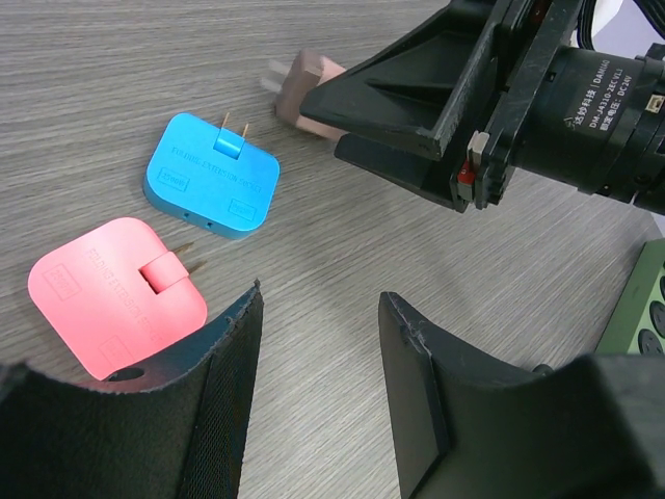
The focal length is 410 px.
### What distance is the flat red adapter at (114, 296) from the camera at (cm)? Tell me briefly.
The flat red adapter at (114, 296) lies at roughly 18.1 centimetres from the camera.

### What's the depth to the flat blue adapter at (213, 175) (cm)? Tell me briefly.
The flat blue adapter at (213, 175) lies at roughly 22.0 centimetres from the camera.

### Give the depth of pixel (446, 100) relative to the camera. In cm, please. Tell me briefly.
The z-distance from the camera to pixel (446, 100) is 17.9 centimetres.

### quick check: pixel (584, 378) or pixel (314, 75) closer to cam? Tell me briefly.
Comparing pixel (584, 378) with pixel (314, 75), the nearer to the camera is pixel (584, 378).

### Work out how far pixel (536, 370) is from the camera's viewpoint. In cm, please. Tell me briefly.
From the lens, pixel (536, 370) is about 31.5 centimetres away.

